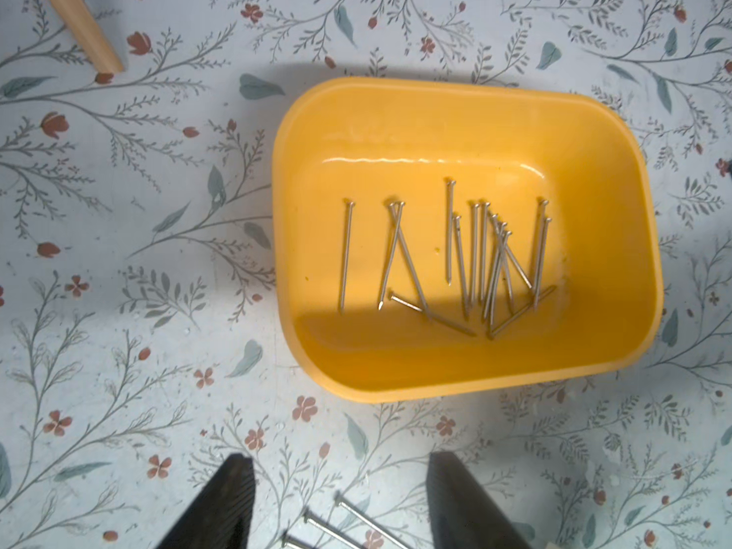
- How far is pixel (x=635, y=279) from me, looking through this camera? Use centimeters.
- It's 23.6 cm away.
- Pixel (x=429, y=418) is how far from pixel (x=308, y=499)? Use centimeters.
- Roughly 9.7 cm in a straight line.
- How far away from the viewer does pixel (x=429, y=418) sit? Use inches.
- It's 9.6 in away.
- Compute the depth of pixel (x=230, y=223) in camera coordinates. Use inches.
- That's 8.6 in.
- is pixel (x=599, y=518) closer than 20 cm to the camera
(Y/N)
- N
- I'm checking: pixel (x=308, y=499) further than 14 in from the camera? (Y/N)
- N
